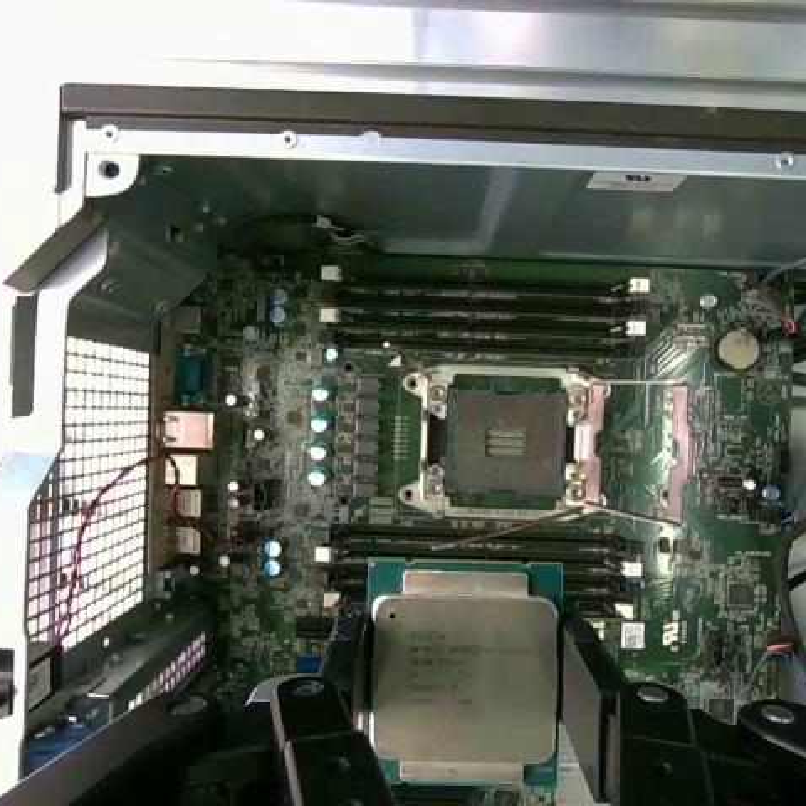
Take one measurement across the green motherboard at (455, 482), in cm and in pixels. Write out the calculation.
Physical size ≈ 28.6 cm
Endpoints: (214, 473), (781, 495)
Size in pixels = sqrt((781 - 214)^2 + (495 - 473)^2) = 567 px
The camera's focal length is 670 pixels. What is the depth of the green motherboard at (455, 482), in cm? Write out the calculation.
Depth = focal length * physical size / size in pixels = 670 * 28.6 / 567 = 33.8 cm
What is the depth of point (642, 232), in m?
0.282
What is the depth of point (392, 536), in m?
0.331
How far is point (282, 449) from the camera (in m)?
0.336
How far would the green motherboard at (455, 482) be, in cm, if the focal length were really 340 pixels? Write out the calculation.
Depth = focal length * physical size / size in pixels = 340 * 28.6 / 567 = 17.1 cm
